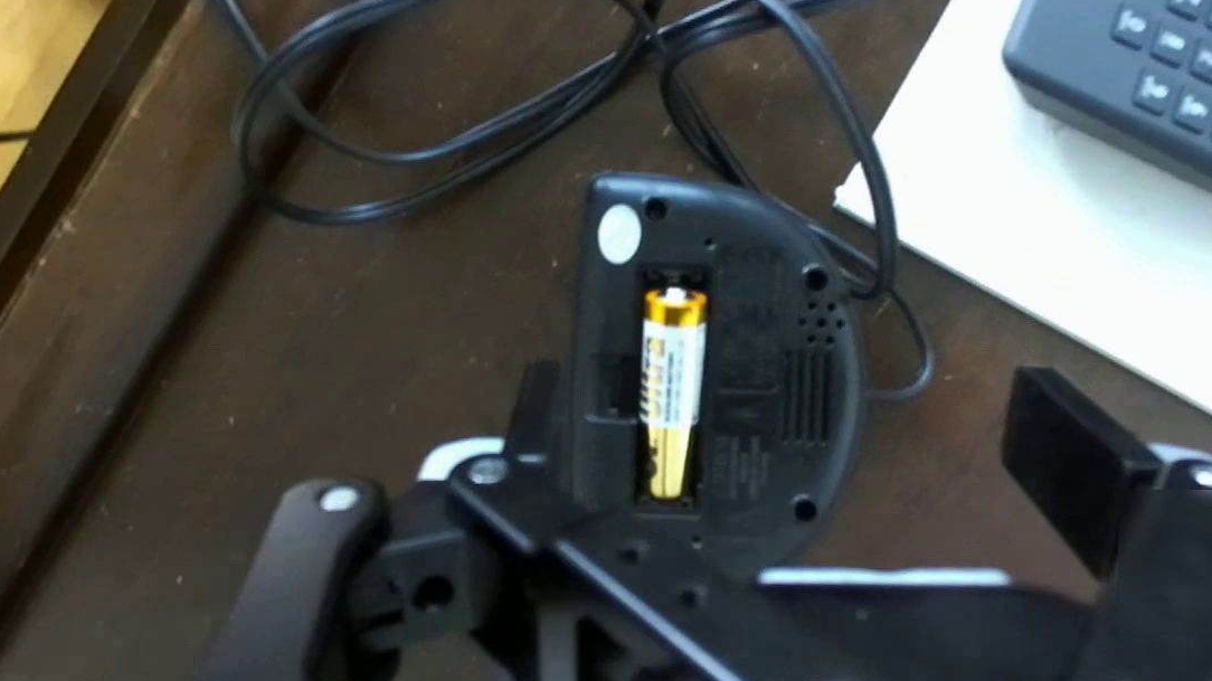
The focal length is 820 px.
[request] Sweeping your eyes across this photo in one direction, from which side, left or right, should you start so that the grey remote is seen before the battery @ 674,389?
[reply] right
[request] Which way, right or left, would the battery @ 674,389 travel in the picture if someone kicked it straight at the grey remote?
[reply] right
